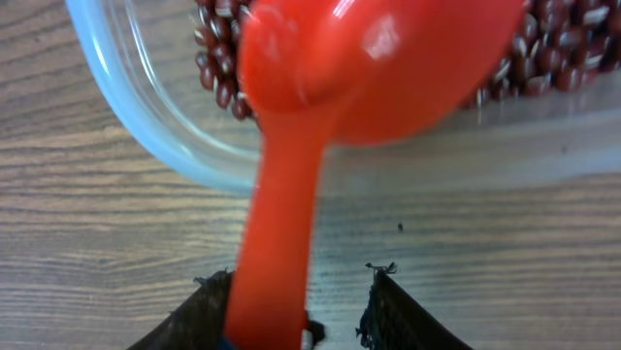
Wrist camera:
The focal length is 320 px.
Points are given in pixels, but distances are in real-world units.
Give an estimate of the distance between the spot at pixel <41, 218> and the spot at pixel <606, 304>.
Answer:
29.3 centimetres.
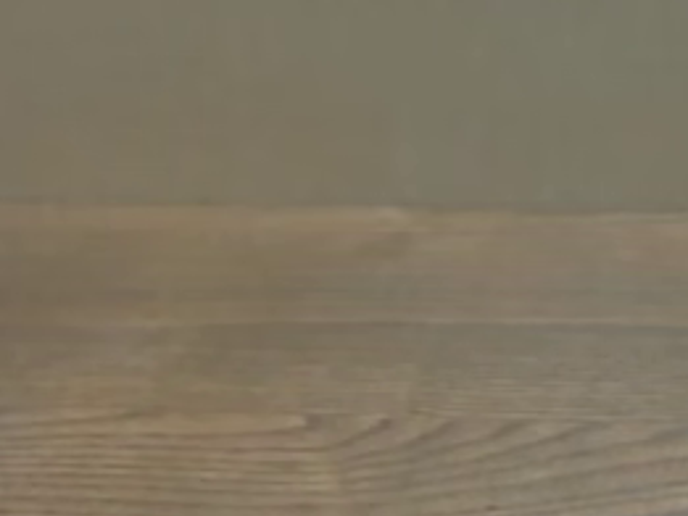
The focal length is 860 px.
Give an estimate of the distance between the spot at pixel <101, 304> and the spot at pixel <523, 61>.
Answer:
30.3 centimetres.
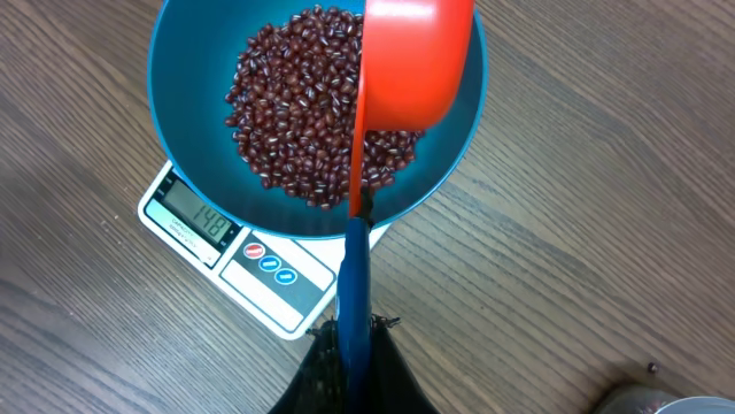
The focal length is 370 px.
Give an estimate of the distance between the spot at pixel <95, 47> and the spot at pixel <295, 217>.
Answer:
23.6 centimetres.
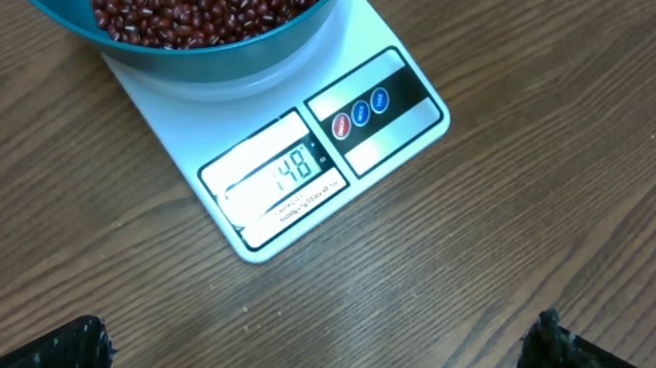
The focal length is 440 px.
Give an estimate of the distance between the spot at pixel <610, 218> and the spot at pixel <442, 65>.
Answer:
14.4 centimetres.
